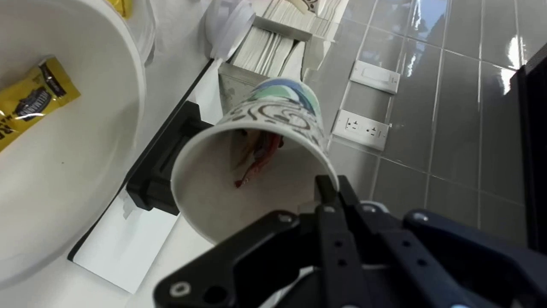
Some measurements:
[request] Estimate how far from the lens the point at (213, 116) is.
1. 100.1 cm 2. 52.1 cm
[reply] 2. 52.1 cm
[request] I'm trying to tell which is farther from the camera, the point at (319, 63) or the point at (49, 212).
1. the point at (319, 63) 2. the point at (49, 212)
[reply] 1. the point at (319, 63)
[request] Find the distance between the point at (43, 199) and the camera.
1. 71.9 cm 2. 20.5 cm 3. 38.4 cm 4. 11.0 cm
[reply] 2. 20.5 cm
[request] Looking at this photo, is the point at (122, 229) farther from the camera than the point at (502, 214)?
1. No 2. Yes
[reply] 1. No
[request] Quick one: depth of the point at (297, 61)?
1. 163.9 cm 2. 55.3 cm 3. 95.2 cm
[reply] 2. 55.3 cm
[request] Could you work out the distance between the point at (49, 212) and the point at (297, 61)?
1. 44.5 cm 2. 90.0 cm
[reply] 1. 44.5 cm
